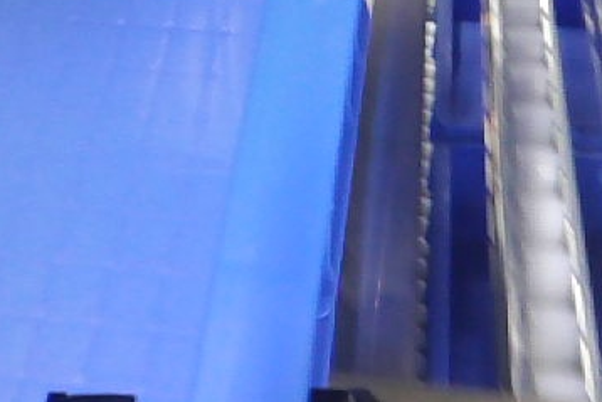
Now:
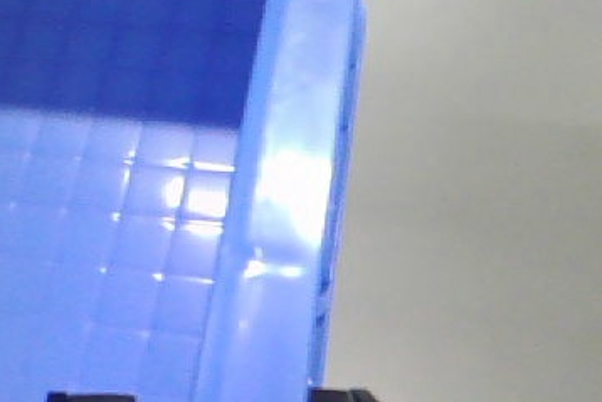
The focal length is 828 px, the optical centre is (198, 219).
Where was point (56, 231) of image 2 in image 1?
[55, 229]
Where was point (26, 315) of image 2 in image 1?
[25, 313]
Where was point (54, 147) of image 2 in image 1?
[54, 145]
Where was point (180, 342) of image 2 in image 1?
[179, 340]
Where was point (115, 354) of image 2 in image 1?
[114, 351]
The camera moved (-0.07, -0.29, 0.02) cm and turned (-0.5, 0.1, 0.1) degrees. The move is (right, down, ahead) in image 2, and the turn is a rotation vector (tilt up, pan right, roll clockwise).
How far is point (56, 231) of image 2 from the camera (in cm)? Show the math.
In image 1: (55, 229)
Lens distortion: small
Without the rotation = (55, 229) rotated by (0.5, -0.1, -0.1) degrees = (54, 222)
Shift in y = 222 − 231 = -9 px, too small to triangulate
Estimated depth ≈ 30.3 cm
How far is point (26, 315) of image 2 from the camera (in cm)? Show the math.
In image 1: (25, 313)
Lens distortion: small
Without the rotation = (25, 313) rotated by (0.5, -0.1, -0.1) degrees = (24, 306)
Shift in y = 306 − 315 = -9 px, too small to triangulate
Estimated depth ≈ 29.0 cm
